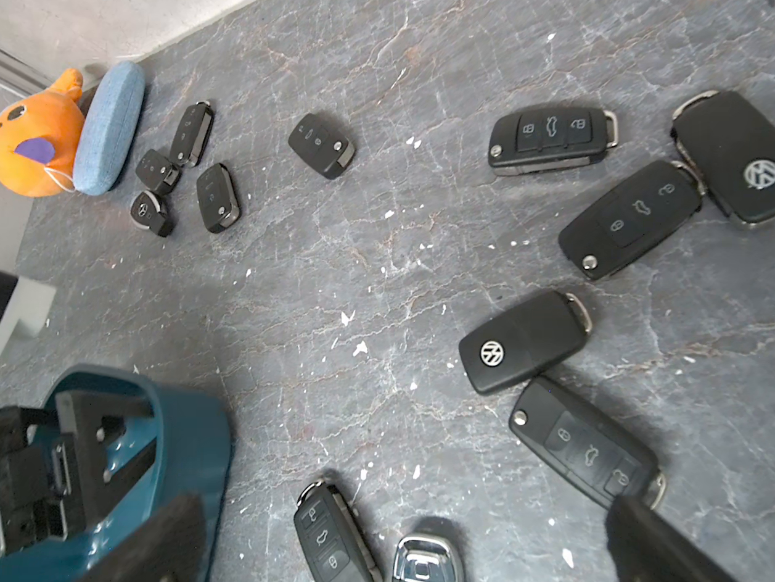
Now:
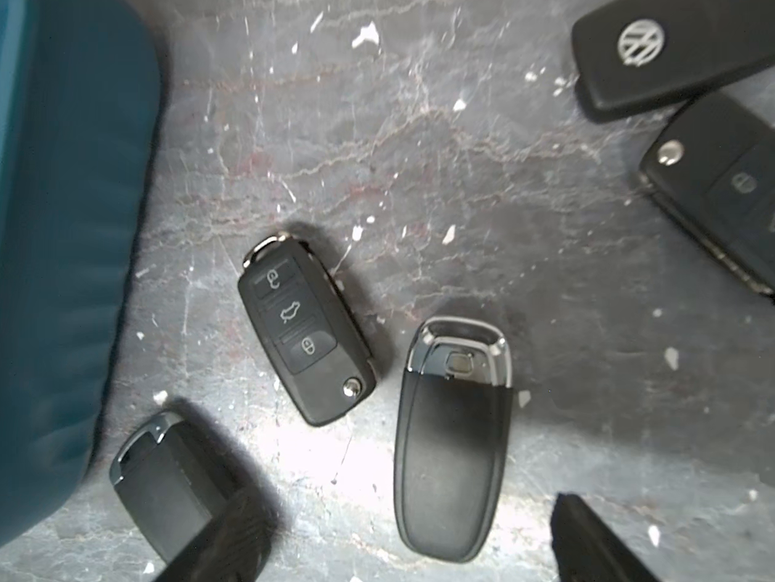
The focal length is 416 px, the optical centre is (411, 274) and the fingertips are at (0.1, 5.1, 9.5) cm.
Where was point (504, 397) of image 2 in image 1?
out of view
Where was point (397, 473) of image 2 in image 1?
out of view
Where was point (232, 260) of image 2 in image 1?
[293, 498]
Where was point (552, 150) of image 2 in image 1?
[468, 410]
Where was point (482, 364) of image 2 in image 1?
[437, 571]
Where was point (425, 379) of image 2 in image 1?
out of view
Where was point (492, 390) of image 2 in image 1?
out of view
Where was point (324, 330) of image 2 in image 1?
[342, 550]
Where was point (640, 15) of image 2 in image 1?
[488, 338]
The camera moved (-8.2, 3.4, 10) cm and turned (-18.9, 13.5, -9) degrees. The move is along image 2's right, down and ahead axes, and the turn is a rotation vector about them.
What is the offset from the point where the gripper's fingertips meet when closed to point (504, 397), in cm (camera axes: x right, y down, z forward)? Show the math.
Same point in image 1: out of view, so can't triangulate
Depth ≈ 13.8 cm
Right of the camera ≈ 3.1 cm
Down from the camera ≈ 3.8 cm
Offset = (right, down, depth) - fingertips = (3.1, 3.8, 13.8) - (0.1, 5.1, 9.5) = (3.0, -1.3, 4.3) cm
Between the fingers? no
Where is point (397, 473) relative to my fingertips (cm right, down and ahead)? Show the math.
Same point in image 1: out of view, so can't triangulate
Depth ≈ 14.4 cm
Right of the camera ≈ -0.5 cm
Down from the camera ≈ 6.4 cm
Offset = (right, down, depth) - fingertips = (-0.5, 6.4, 14.4) - (0.1, 5.1, 9.5) = (-0.6, 1.3, 4.9) cm
Between the fingers? no
